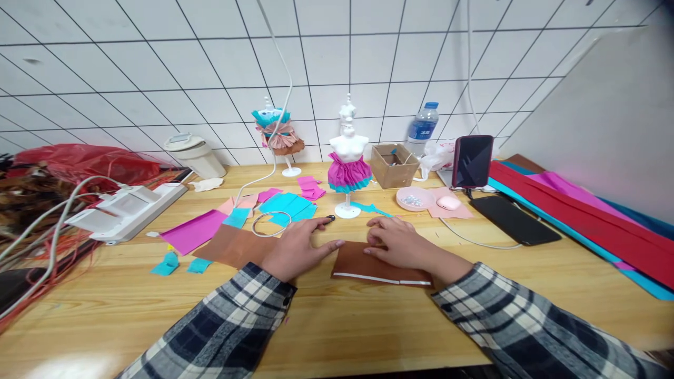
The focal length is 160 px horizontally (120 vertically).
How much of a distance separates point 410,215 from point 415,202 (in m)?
0.051

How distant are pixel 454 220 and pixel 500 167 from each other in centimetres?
31.5

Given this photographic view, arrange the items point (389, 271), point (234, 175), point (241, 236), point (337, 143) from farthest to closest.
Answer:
1. point (234, 175)
2. point (241, 236)
3. point (389, 271)
4. point (337, 143)

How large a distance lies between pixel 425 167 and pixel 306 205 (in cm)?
39.8

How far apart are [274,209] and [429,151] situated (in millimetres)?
506

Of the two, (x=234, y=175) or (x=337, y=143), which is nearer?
(x=337, y=143)

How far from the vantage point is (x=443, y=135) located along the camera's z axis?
536mm

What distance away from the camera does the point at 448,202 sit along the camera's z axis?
0.398 metres

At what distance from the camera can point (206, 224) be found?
36.6cm

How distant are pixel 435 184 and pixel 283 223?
1.418 ft

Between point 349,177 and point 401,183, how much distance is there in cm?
23.1

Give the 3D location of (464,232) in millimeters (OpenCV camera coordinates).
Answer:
(256, 114, 345)

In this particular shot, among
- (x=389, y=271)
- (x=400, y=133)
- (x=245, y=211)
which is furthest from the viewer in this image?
(x=400, y=133)

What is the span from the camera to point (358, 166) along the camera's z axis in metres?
0.264

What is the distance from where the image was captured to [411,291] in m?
0.255

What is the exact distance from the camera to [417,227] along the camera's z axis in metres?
0.356

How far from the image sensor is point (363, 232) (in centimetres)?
34.8

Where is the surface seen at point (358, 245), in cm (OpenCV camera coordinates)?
(3.1, 14.0, 32.4)

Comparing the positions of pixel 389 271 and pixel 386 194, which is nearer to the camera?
pixel 389 271

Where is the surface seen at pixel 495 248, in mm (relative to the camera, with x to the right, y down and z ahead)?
(289, 142, 311)

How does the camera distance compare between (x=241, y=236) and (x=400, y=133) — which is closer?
(x=241, y=236)

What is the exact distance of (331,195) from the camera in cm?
44.9

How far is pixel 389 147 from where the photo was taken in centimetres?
50.2
